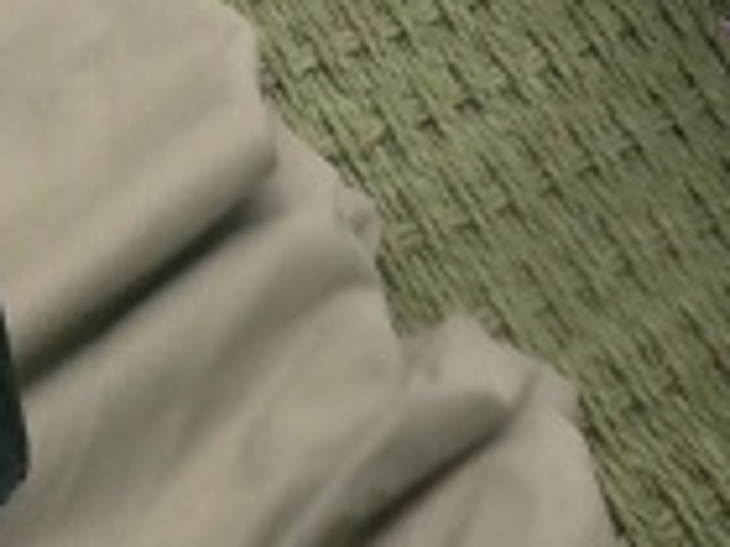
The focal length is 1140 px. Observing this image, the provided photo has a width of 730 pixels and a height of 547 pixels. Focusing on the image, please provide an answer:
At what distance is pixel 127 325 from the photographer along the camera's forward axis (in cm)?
15.7

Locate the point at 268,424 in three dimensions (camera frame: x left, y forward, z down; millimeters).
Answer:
(13, 153, 20)

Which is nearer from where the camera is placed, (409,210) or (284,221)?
(284,221)

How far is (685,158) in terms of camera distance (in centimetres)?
26.0

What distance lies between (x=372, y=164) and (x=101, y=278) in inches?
4.13

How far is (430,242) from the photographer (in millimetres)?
247

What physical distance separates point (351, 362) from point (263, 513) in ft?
0.080

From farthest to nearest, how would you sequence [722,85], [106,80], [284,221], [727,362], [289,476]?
[722,85] → [727,362] → [106,80] → [284,221] → [289,476]

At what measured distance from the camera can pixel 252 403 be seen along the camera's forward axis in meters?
0.156

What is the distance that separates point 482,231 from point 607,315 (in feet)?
0.108

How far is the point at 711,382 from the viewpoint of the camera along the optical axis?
236 millimetres

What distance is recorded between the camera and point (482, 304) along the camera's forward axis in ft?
0.791

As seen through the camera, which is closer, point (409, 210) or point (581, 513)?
point (581, 513)

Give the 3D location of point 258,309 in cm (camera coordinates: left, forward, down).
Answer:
(1.4, 15.9, 0.5)

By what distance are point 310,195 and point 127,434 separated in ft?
0.155

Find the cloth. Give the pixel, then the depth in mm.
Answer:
(159, 492), 149 mm

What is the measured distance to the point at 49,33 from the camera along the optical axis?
0.641 feet

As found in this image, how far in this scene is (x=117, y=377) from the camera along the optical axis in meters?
0.152
